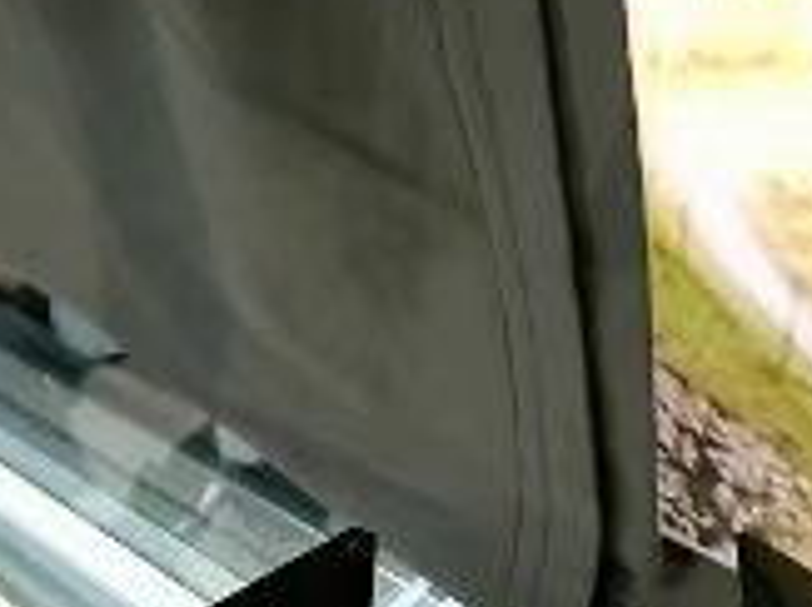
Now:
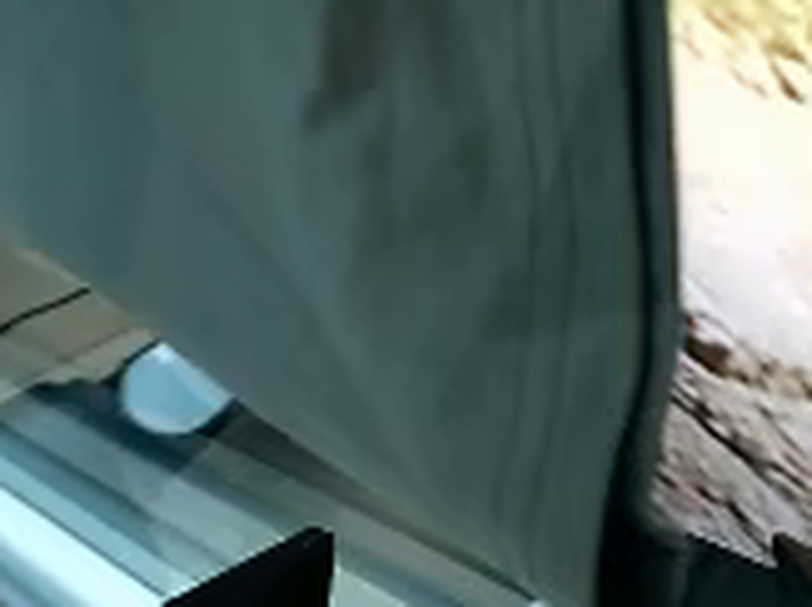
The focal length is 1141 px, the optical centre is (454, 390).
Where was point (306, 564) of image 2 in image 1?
on the gripper
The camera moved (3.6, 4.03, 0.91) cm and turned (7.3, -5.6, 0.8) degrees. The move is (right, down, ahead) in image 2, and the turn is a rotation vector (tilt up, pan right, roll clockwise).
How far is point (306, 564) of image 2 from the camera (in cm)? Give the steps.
Match in image 1: it moves with the camera, so can't triangulate
Depth by eye ≈ 15.2 cm
